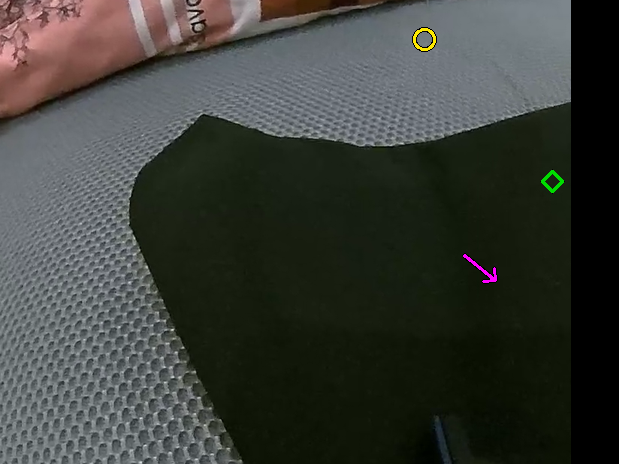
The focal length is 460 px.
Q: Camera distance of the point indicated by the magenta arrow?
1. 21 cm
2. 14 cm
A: 2.
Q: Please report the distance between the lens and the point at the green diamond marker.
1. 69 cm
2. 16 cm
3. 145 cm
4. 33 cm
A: 2.
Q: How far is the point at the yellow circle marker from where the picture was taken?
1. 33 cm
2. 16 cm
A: 1.
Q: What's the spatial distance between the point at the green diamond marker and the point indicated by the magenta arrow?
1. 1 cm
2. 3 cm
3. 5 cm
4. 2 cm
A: 3.
